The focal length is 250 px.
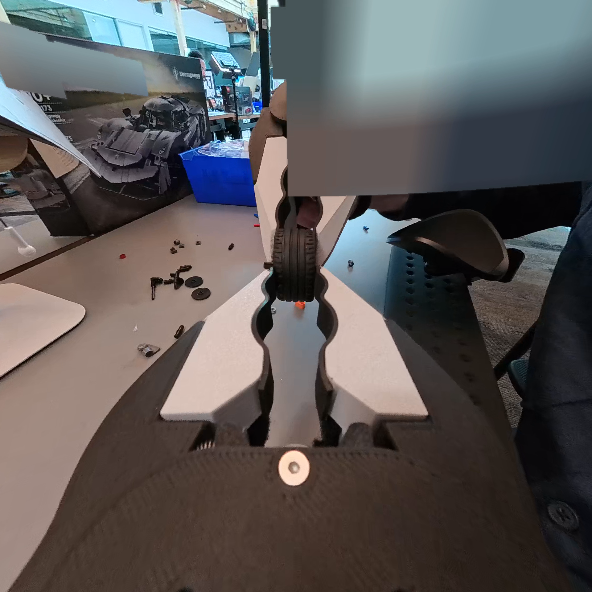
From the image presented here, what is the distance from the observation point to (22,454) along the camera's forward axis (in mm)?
179

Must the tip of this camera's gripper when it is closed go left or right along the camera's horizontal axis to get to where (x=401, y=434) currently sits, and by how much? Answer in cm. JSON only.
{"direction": "right", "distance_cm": 2.5}

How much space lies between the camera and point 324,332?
0.350 feet

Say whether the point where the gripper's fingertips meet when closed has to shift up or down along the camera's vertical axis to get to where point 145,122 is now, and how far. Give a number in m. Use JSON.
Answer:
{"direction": "up", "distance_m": 0.318}

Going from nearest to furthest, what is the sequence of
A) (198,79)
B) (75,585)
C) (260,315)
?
(75,585) < (260,315) < (198,79)

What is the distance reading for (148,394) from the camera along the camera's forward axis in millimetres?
67

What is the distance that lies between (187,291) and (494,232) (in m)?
0.370

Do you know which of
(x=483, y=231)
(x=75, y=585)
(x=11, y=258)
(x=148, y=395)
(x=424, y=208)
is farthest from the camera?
(x=11, y=258)

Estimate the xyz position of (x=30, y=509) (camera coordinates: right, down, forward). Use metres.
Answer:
(-0.167, 0.135, 0.157)

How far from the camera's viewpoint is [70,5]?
441.6 centimetres

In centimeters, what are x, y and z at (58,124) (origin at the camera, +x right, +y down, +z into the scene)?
(-34.7, -25.0, 36.3)

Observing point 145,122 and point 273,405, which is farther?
point 145,122

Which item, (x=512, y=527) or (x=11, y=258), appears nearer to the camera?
(x=512, y=527)

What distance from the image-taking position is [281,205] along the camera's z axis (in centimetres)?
16.5

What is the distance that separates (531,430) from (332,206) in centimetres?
23.0

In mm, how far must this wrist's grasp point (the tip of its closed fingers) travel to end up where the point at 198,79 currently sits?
666

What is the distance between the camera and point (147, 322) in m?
0.284

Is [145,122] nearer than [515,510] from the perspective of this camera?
No

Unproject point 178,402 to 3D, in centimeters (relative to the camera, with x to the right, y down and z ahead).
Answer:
(-3.1, 2.8, 6.5)

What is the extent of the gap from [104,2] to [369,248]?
25.898 feet

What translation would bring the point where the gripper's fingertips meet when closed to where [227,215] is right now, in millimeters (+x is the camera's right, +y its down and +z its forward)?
(-146, -156, 380)

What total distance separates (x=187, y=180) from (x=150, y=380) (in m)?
0.662

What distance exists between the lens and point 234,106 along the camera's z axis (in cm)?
257.2

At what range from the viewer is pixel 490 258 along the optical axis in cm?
25.3

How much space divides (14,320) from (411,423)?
0.404 meters

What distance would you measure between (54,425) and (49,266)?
0.285m

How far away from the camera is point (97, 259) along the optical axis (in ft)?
1.267
